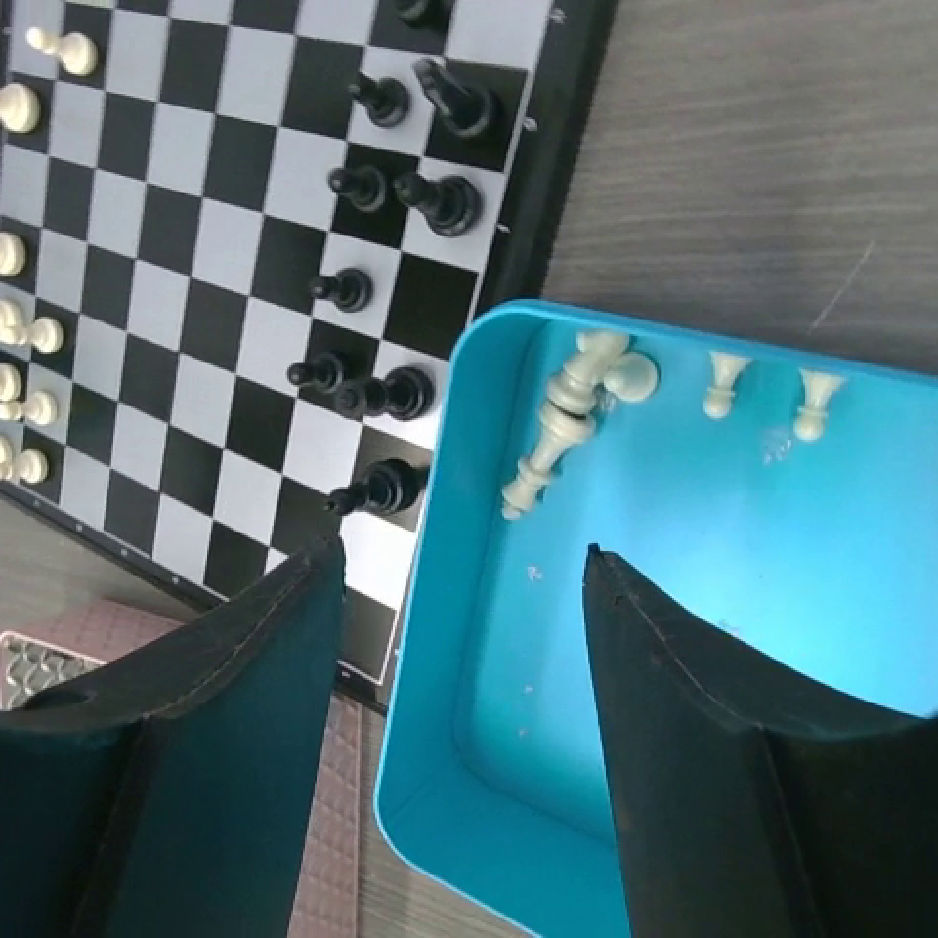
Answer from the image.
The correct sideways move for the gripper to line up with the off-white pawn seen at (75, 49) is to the left.
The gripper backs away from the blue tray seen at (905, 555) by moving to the left.
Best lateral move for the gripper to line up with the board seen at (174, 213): left.
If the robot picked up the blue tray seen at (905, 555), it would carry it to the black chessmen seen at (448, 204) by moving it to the left in the frame.
